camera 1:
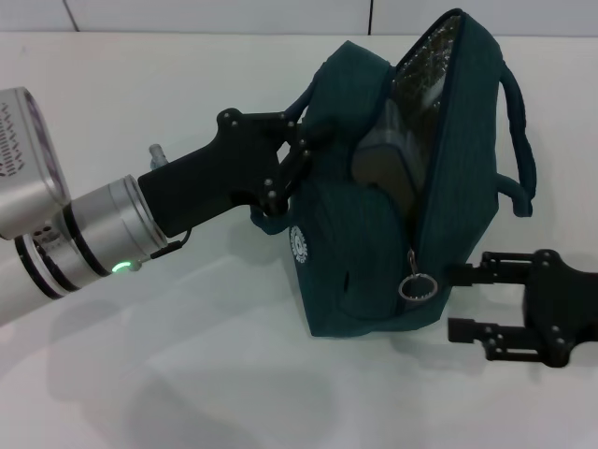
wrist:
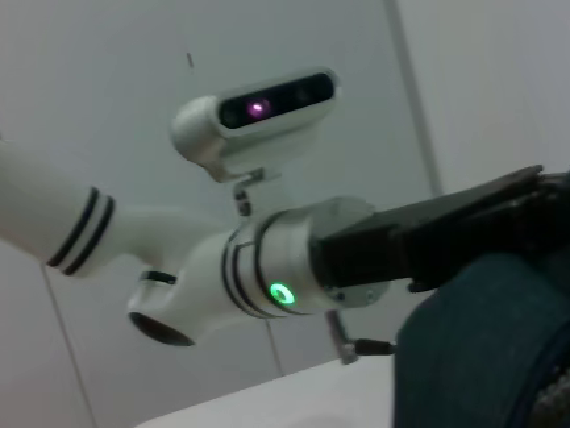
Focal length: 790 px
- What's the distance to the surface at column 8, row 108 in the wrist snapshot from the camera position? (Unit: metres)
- 1.39m.
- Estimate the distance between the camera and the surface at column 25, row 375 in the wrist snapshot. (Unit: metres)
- 1.44m.
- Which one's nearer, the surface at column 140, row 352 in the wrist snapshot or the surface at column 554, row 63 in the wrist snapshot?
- The surface at column 554, row 63 in the wrist snapshot.
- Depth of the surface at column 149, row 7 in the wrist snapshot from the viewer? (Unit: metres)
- 1.36m.
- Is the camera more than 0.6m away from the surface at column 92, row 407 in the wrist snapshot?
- Yes.
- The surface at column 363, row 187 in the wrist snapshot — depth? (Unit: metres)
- 1.44m.
